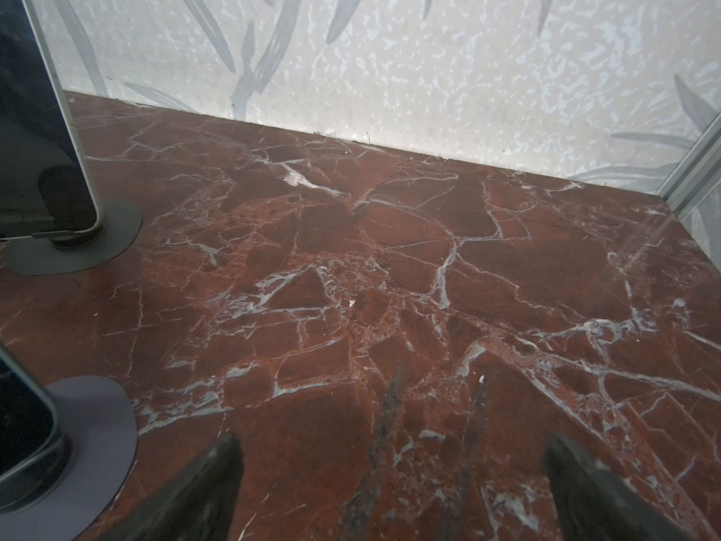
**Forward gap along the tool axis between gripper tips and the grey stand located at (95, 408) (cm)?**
~5.5 cm.

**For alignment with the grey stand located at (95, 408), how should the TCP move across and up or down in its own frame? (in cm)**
15.6 cm to the left, then 4.7 cm down.

